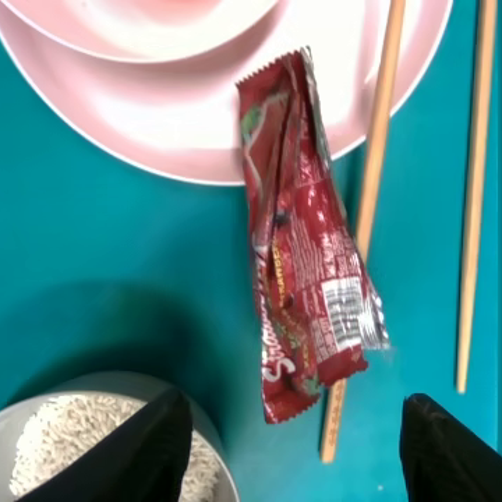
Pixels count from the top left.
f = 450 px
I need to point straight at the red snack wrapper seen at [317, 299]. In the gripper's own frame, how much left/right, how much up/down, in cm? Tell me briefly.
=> You'd move 0.8 cm to the right and 2.9 cm down.
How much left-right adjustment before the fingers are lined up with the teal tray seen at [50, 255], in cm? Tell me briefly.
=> It comes to 11.2 cm to the left.
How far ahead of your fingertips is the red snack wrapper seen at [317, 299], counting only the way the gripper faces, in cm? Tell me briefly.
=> About 9.2 cm, forward only.
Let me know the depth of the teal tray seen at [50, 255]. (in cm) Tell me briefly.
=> It's roughly 20.5 cm from the lens.
